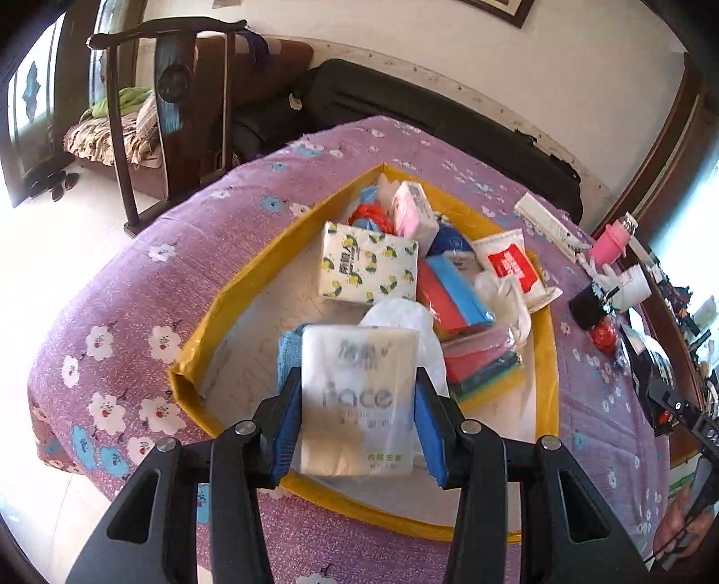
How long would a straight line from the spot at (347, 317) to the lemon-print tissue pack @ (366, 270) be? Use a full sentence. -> The 3D distance between the spot at (347, 317) and the lemon-print tissue pack @ (366, 270) comes to 0.036 meters.
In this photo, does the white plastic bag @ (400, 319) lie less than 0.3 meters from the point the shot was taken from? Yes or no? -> yes
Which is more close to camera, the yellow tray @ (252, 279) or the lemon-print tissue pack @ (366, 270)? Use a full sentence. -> The nearer to the camera, of the yellow tray @ (252, 279) and the lemon-print tissue pack @ (366, 270), is the yellow tray.
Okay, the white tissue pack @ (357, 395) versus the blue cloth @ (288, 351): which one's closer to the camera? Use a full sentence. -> Checking the white tissue pack @ (357, 395) against the blue cloth @ (288, 351), the one with less depth is the white tissue pack.
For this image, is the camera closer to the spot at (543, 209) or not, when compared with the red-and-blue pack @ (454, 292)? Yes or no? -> no
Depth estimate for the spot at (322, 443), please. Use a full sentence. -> By my estimate, the spot at (322, 443) is 0.104 meters from the camera.
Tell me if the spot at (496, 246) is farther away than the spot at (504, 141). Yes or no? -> no
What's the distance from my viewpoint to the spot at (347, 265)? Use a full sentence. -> The depth of the spot at (347, 265) is 0.183 meters.
